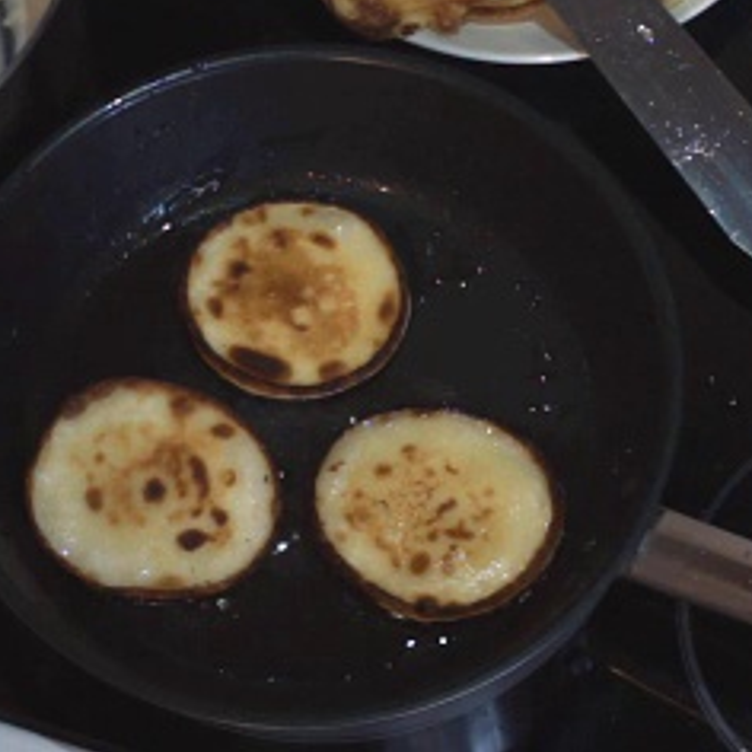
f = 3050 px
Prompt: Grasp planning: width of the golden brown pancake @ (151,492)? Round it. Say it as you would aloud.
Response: Nine centimetres.

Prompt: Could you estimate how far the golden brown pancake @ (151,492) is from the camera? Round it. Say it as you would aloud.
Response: One hundred fifteen centimetres.

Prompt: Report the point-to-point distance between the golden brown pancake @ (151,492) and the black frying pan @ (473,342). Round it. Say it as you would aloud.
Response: Fourteen centimetres.

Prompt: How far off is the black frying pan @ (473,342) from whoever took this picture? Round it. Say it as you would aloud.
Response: One hundred twenty-one centimetres.

